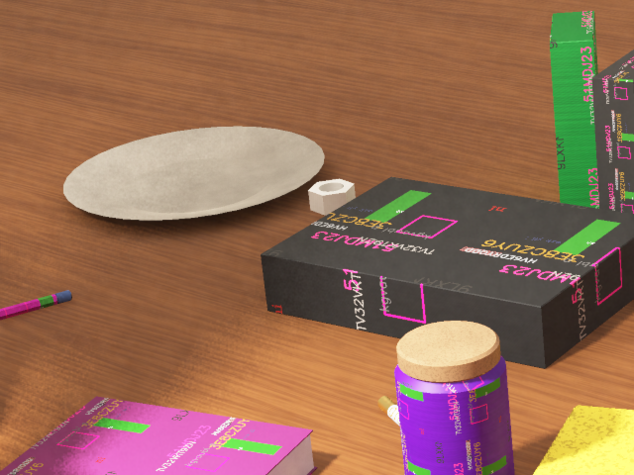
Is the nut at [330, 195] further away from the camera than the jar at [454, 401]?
yes
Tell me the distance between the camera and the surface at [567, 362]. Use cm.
159 centimetres from the camera.
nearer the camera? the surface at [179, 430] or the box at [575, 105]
The closer one is the surface at [179, 430].
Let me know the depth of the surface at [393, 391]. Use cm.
About 158 centimetres from the camera.
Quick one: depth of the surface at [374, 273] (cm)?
Depth: 166 centimetres.
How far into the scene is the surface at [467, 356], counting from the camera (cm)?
It's about 133 centimetres away.
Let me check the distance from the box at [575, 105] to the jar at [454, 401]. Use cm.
Best guess: 56 centimetres.
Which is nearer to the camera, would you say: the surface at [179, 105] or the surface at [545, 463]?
It's the surface at [545, 463].
